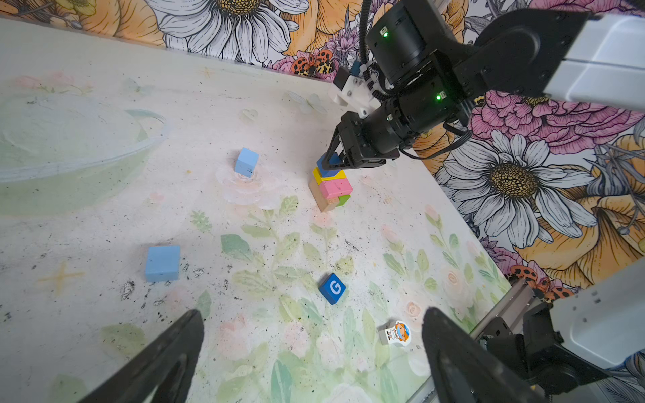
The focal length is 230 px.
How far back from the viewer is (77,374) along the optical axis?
0.667 feet

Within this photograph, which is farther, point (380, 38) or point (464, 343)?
point (380, 38)

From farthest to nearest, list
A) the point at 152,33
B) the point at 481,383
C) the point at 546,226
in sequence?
the point at 546,226, the point at 152,33, the point at 481,383

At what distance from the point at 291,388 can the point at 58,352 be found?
0.23 metres

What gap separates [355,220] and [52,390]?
0.41 metres

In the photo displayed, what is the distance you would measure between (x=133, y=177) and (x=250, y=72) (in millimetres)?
385

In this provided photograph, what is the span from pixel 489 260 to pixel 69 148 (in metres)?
0.85

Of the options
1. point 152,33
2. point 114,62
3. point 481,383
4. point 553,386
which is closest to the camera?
point 481,383

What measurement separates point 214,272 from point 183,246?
51 mm

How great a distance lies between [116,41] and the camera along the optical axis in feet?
1.44

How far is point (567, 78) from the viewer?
0.19 m

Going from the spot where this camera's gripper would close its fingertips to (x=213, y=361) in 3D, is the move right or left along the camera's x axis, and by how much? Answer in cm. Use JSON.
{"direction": "left", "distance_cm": 10.9}

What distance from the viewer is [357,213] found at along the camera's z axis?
0.47 metres

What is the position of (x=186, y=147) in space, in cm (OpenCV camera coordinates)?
(-21.3, -7.2, 37.7)

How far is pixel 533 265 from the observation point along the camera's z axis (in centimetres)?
58.7

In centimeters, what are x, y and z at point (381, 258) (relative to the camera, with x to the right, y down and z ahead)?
(12.6, 11.4, 42.9)

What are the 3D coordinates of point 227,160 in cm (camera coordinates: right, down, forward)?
(-15.2, -5.6, 39.9)

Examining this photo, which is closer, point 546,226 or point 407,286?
point 407,286

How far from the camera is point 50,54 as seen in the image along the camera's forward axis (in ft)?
1.19

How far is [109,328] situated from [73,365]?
3.2 centimetres

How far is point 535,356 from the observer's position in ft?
1.07

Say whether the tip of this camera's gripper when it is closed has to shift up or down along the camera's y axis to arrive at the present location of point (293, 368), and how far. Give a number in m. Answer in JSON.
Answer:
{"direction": "down", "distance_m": 0.147}

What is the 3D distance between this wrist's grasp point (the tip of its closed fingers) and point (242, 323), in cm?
22.6

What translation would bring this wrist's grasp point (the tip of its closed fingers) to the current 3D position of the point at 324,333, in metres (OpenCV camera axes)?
(0.015, 0.129, 0.218)

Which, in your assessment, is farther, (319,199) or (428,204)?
(428,204)

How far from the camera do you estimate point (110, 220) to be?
0.28m

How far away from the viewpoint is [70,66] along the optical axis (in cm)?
36.7
